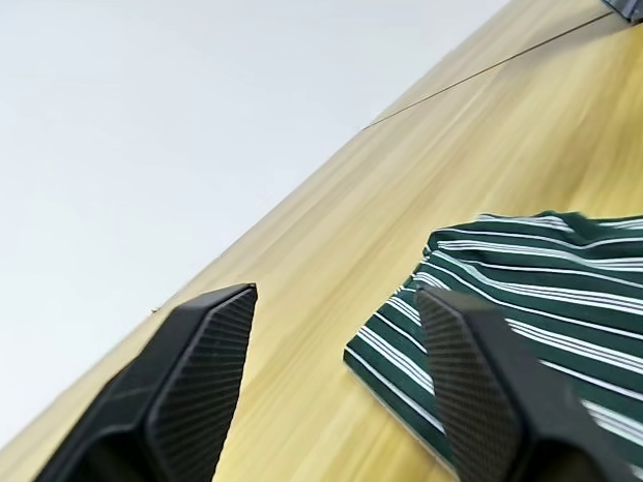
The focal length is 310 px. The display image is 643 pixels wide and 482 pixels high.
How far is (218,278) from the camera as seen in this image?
695mm

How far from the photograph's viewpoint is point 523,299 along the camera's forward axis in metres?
0.20

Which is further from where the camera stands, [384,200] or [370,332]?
[384,200]

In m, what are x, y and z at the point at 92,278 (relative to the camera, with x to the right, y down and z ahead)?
(-0.499, 0.083, 0.687)

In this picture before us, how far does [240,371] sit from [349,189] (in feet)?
1.98

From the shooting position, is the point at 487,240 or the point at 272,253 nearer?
the point at 487,240

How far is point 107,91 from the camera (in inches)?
26.65

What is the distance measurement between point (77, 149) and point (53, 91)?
110mm

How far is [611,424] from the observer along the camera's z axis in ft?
0.45

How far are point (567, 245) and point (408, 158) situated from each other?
0.41m

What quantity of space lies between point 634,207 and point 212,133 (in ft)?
2.61

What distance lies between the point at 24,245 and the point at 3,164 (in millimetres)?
153

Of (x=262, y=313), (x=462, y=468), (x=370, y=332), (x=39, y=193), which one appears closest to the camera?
(x=462, y=468)

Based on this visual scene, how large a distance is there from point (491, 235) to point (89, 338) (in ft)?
2.67

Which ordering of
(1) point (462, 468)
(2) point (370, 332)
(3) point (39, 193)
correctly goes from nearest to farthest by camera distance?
(1) point (462, 468), (2) point (370, 332), (3) point (39, 193)

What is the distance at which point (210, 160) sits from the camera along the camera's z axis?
801 millimetres

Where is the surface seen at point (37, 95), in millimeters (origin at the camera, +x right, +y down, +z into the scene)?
(-540, -276, 614)

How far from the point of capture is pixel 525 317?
0.623ft

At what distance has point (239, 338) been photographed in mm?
85

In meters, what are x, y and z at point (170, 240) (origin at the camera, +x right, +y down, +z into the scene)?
(-0.368, 0.000, 0.769)

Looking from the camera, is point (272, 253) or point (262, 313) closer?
point (262, 313)

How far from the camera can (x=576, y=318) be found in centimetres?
17.2

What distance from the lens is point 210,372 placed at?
0.07 m
